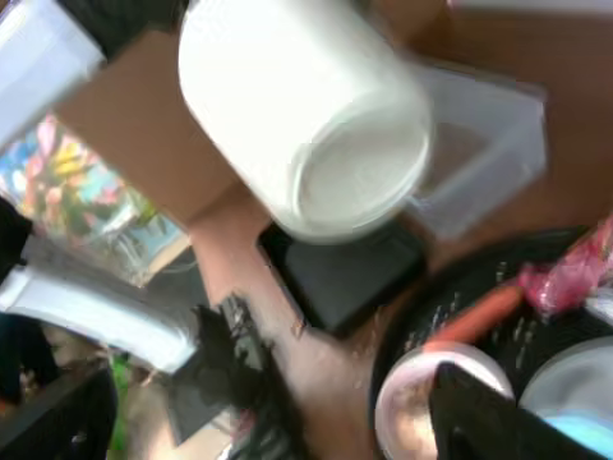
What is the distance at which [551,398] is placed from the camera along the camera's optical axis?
0.399 metres

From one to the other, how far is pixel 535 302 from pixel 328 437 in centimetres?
26.9

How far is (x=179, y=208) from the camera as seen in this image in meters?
0.968

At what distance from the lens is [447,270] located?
20.74 inches

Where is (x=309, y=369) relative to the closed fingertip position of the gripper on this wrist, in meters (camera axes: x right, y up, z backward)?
(0.013, -0.151, -0.460)

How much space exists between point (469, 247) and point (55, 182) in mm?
2649

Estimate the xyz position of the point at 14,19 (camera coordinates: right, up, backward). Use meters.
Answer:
(-0.182, 0.132, -0.240)

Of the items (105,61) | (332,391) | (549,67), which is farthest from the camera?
(549,67)

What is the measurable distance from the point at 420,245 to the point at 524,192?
145mm

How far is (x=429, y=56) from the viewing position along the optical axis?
89.2 cm

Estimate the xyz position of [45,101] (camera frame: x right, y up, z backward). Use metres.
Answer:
(-0.181, 0.089, -0.270)

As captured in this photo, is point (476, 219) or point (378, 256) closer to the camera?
point (476, 219)

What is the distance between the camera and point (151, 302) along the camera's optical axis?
43.0 cm

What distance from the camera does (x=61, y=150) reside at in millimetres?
2394

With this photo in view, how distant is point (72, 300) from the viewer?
368 mm

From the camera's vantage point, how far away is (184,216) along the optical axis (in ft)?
3.223

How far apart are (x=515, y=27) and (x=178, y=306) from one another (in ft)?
2.558

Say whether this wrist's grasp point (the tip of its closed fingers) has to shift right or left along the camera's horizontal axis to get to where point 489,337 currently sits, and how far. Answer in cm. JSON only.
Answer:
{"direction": "right", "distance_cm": 20.4}

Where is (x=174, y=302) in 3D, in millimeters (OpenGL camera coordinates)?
(-152, -83, -462)

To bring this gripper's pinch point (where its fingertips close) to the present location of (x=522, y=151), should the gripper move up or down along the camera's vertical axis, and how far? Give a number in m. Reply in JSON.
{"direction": "up", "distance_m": 0.129}

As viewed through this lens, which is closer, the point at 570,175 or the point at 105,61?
the point at 105,61

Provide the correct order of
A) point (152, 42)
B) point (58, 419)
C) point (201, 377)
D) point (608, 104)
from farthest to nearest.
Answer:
1. point (152, 42)
2. point (608, 104)
3. point (201, 377)
4. point (58, 419)

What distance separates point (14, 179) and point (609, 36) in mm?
2821

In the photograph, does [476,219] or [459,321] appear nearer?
[459,321]

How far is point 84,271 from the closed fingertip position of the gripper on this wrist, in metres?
0.355

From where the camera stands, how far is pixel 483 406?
0.075 m

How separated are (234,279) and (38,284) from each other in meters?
0.428
